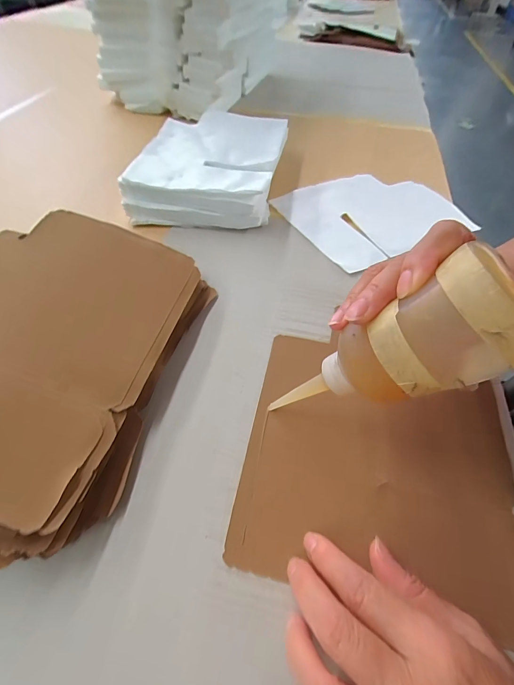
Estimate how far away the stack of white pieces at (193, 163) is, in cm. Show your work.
Edges: (119, 176), (272, 176)
Actual size ≈ 22.0 cm
Size in pixels = 272 − 119 = 153 px
Focal length ≈ 340 px
Depth = focal length × actual size / size in pixels = 340 × 22.0 / 153 = 48.9 cm
